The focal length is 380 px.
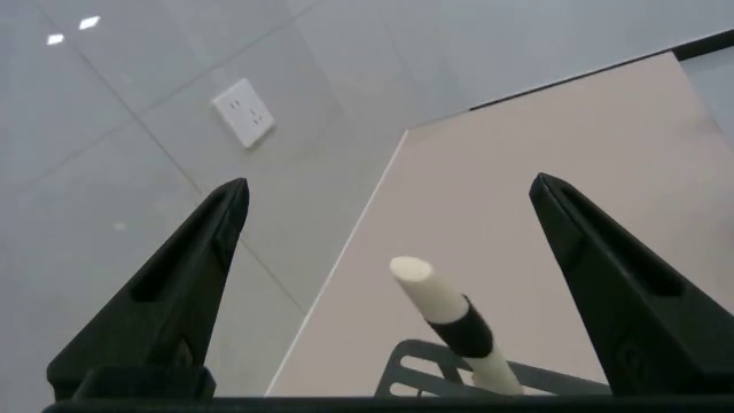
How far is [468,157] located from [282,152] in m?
0.41

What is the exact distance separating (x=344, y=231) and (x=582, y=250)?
689 millimetres

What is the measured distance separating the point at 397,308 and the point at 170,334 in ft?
1.68

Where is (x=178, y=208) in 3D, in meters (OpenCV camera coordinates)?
(-0.248, -0.007, 0.501)

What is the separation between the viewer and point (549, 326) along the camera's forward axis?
1.352ft

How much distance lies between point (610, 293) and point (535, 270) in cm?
43.6

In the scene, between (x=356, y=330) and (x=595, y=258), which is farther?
(x=356, y=330)

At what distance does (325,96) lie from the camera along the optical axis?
836 millimetres

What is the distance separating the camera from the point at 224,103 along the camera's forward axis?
0.60 m

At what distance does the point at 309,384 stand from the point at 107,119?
0.43 meters

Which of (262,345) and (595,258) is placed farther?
(262,345)

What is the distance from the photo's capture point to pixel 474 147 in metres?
0.85

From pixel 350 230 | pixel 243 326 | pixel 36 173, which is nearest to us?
pixel 36 173

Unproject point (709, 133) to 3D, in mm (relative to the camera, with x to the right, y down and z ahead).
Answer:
(496, -115, 527)

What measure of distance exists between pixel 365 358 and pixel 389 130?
0.70 m

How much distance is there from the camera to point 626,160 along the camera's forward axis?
1.874 ft

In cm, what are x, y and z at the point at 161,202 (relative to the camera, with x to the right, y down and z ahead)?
(-26.2, -1.4, 48.4)

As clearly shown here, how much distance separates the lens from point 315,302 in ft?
2.19

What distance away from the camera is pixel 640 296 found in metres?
0.08

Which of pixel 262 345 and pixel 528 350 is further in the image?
pixel 262 345

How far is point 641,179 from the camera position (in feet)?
1.71

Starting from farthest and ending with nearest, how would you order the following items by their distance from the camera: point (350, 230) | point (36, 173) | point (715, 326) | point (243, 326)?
point (350, 230)
point (243, 326)
point (36, 173)
point (715, 326)

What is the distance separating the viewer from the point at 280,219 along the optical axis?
644 millimetres
